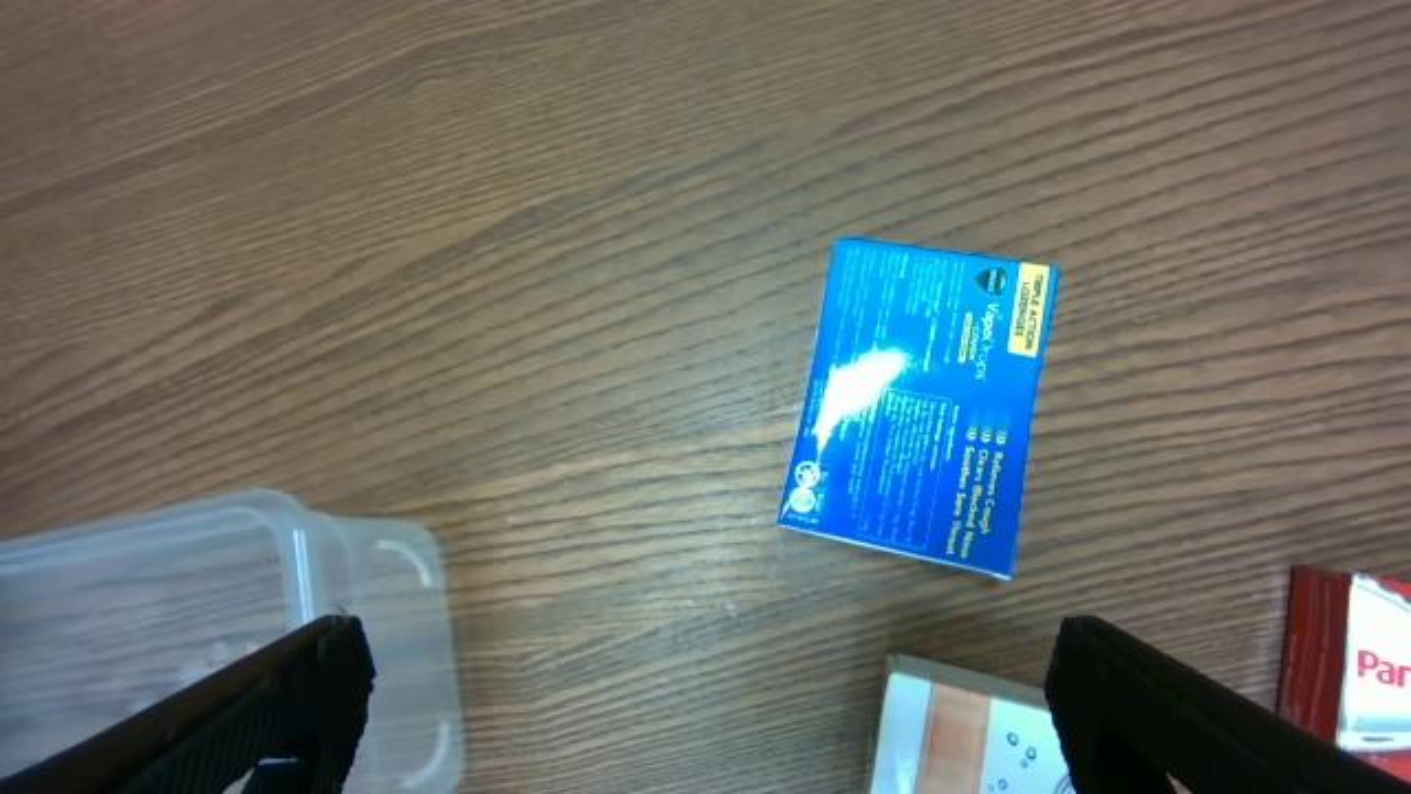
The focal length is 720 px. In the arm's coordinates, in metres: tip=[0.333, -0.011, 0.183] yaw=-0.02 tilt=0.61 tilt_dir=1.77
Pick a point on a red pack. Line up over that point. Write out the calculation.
Red pack: pixel (1356, 660)
Spot straight below the gripper: (773, 562)
Offset right in the picture ≈ 0.183 m
Offset up in the picture ≈ -0.025 m
Picture right, in the arm's axes = (cos(yaw), sin(yaw)) = (cos(-0.02), sin(-0.02)) = (1.000, -0.020)
Picture up, in the arm's axes = (-sin(yaw), cos(yaw)) = (0.020, 1.000)
Move = offset right × picture right + offset up × picture up = 0.183 × (1.000, -0.020) + (-0.025) × (0.020, 1.000) = (0.182, -0.029) m
Target = tip + move = (0.333, -0.011) + (0.182, -0.029) = (0.515, -0.040) m
Length of the move = √(0.182² + (-0.029)²) = 0.184 m
Lined up before the move (within 0.02 m)? 0.184 ≥ 0.02, so no
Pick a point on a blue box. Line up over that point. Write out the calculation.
Blue box: pixel (922, 409)
Spot straight below the gripper: (773, 562)
Offset right in the picture ≈ 0.056 m
Offset up in the picture ≈ 0.056 m
Picture right, in the arm's axes = (cos(yaw), sin(yaw)) = (cos(-0.02), sin(-0.02)) = (1.000, -0.020)
Picture up, in the arm's axes = (-sin(yaw), cos(yaw)) = (0.020, 1.000)
Move = offset right × picture right + offset up × picture up = 0.056 × (1.000, -0.020) + 0.056 × (0.020, 1.000) = (0.057, 0.055) m
Target = tip + move = (0.333, -0.011) + (0.057, 0.055) = (0.390, 0.044) m
Length of the move = √(0.057² + 0.055²) = 0.079 m
Lined up before the move (within 0.02 m)? 0.079 ≥ 0.02, so no
